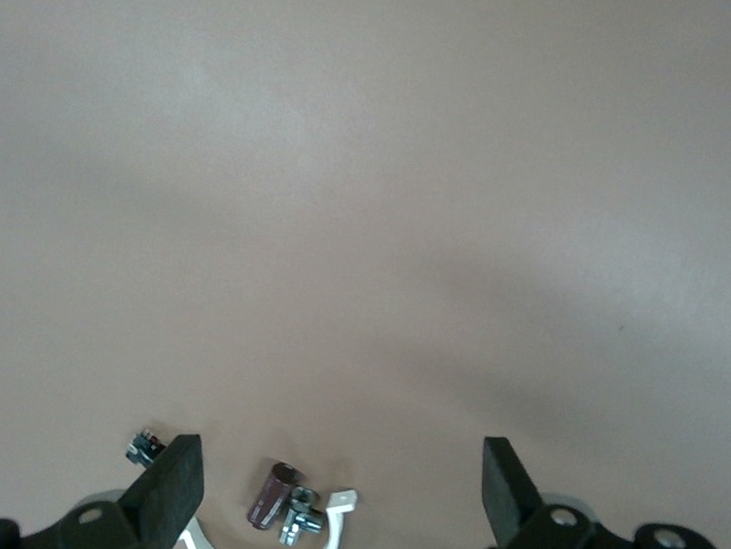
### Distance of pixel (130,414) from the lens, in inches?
~19.0 in

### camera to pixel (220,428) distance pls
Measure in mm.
~480 mm

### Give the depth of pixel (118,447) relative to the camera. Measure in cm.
~49.0 cm

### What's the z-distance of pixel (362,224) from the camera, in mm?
~436 mm

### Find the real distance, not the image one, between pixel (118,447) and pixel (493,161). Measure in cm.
~46.9 cm

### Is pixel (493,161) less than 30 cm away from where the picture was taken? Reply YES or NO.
NO

